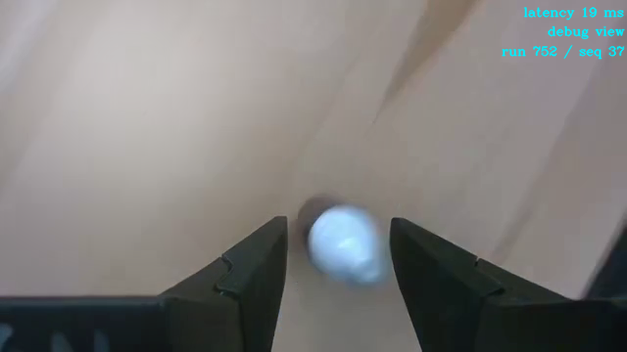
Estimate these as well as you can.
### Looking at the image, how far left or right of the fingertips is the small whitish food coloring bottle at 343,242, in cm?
Approximately 0.1 cm left.

